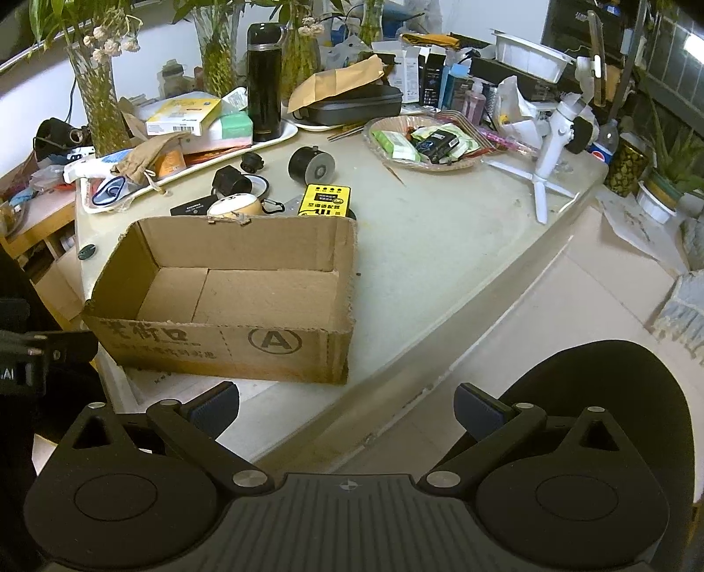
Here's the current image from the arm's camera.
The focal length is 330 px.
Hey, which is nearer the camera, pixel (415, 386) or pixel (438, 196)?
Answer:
Pixel (415, 386)
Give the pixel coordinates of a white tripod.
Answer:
(550, 154)
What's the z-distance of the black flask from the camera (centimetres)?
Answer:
About 48.6 cm
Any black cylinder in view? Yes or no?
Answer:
Yes
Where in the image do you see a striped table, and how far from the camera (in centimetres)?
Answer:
Not visible
